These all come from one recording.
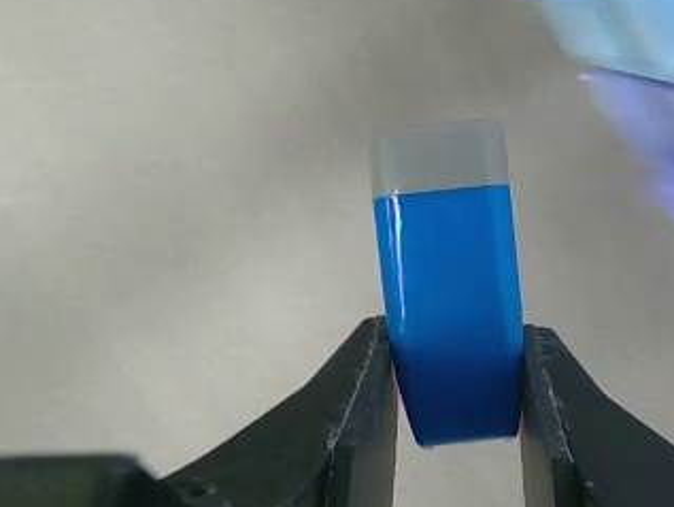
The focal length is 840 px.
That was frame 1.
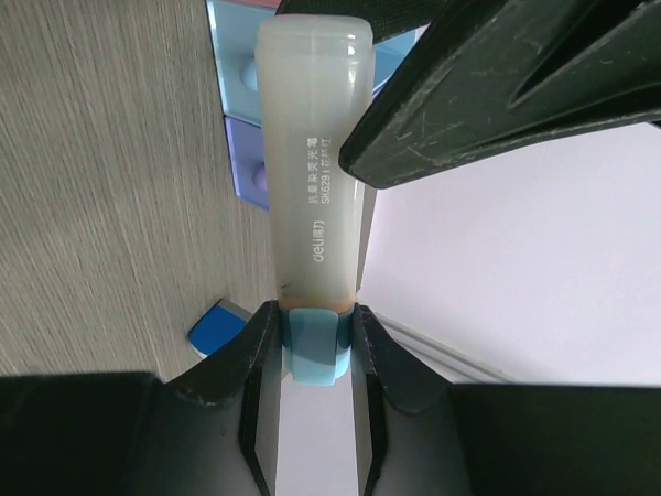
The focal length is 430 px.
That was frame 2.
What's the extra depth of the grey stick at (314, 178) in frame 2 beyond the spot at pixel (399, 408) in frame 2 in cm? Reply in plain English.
4.2 cm behind.
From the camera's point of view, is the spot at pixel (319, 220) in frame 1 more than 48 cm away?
no
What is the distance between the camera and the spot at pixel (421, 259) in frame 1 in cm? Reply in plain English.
Approximately 12.4 cm.
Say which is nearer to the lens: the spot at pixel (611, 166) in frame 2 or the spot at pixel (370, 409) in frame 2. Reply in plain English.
The spot at pixel (370, 409) in frame 2, by the look of it.
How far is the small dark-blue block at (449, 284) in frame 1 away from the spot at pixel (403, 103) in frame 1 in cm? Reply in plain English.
Straight line: 15.6 cm.
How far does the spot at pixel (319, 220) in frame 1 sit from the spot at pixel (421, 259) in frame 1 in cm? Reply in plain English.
It comes to 15.8 cm.
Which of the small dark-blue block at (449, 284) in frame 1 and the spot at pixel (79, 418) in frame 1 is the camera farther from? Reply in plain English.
The spot at pixel (79, 418) in frame 1 sits farther back.
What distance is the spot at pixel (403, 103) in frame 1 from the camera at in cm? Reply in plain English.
It's roughly 27.0 cm from the lens.
